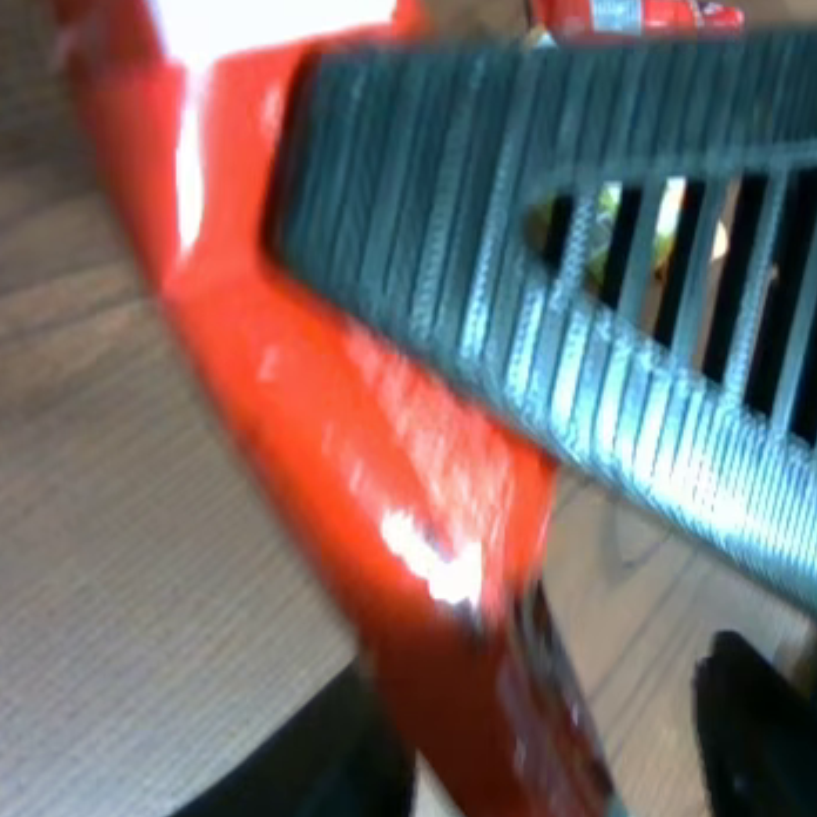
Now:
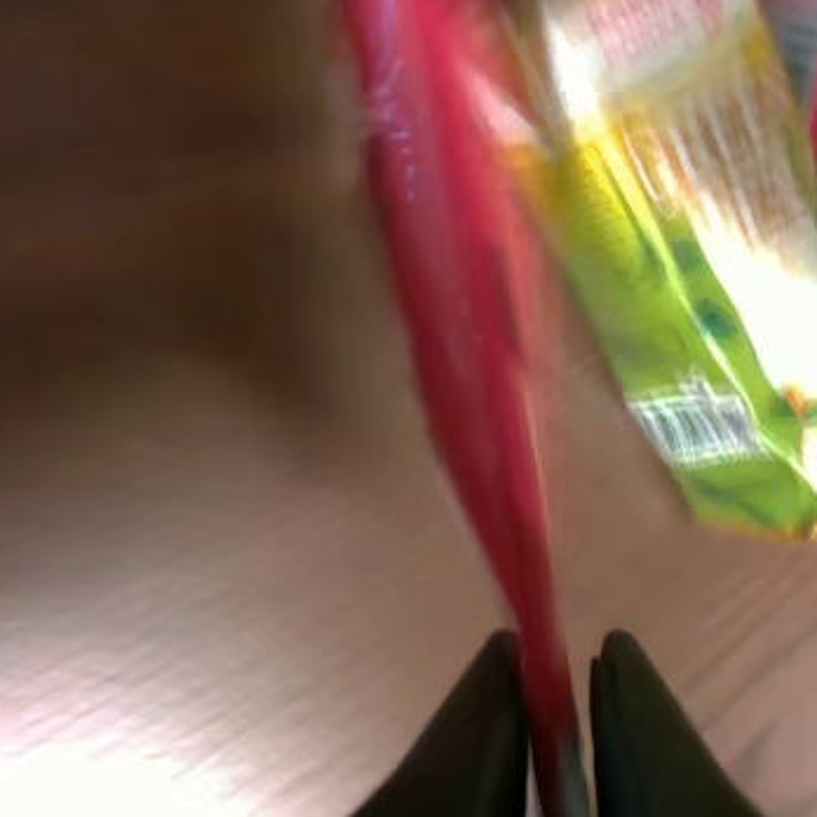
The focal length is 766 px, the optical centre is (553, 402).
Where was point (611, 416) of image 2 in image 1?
hidden
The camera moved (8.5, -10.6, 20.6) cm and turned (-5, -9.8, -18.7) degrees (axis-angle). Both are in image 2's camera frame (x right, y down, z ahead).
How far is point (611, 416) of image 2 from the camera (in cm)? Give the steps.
Same point in image 1: hidden, so can't triangulate
Depth ~ 19.6 cm
